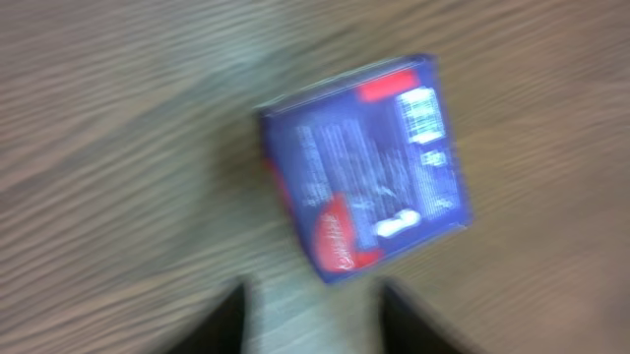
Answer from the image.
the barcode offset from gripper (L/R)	Right 6.3 centimeters.
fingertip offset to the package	Right 2.7 centimeters, then up 0.6 centimeters, then forward 10.4 centimeters.
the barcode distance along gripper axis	12.2 centimeters.
